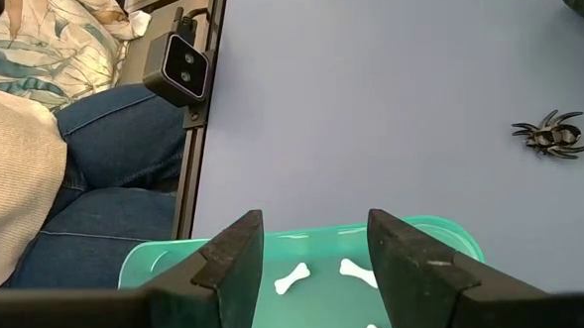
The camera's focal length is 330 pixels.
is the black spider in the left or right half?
right
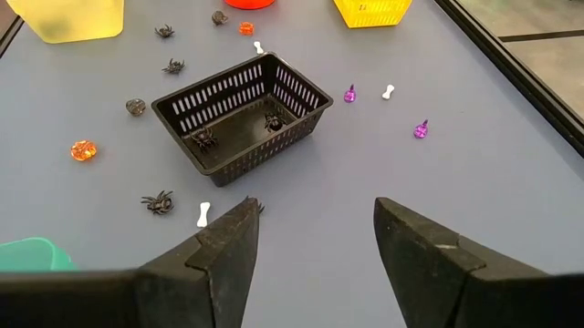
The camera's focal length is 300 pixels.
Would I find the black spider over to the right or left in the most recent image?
left
